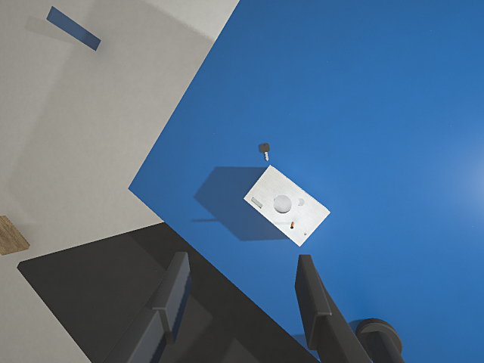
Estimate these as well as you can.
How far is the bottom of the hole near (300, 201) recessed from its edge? 0.5 centimeters
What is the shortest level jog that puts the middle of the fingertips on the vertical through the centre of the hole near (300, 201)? 2.8 centimeters
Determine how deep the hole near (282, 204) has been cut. 2.3 centimeters
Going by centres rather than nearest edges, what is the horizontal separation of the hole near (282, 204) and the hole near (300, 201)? 4.1 centimeters
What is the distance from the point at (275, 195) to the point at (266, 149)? 14.3 centimeters
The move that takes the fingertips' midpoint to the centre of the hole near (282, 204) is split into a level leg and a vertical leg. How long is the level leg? 1.3 centimeters
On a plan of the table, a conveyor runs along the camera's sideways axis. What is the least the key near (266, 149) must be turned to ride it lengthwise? 79 degrees
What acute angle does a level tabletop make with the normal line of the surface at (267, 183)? 90 degrees
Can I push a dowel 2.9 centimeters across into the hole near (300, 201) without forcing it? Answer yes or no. no
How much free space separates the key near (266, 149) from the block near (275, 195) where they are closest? 2.5 centimeters
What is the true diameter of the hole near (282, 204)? 4.3 centimeters
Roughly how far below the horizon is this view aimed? 74 degrees
